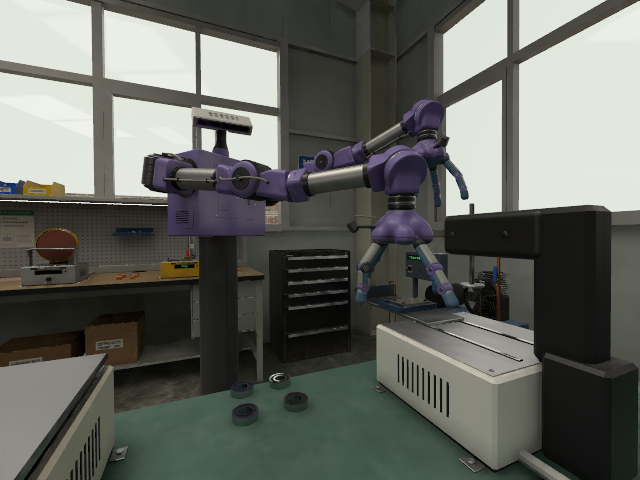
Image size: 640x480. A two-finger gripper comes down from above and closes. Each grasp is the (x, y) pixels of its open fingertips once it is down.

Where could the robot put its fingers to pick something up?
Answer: [[224, 420], [265, 413]]

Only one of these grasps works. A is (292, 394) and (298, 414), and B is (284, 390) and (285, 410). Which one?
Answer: A

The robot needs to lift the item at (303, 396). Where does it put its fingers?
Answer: [[277, 405], [314, 403]]

